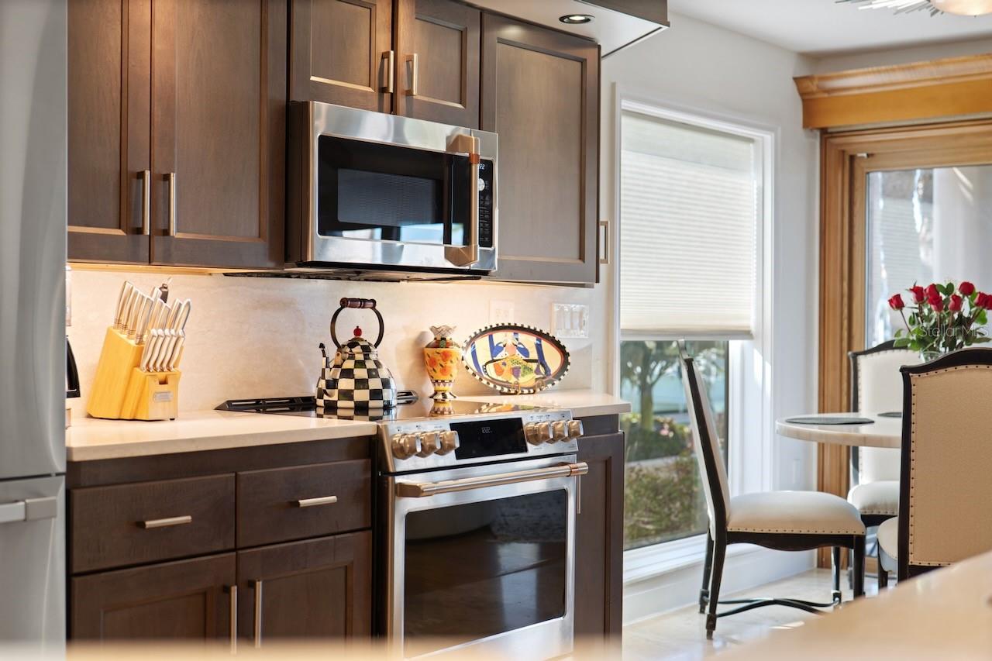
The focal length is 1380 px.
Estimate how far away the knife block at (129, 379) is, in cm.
354.8
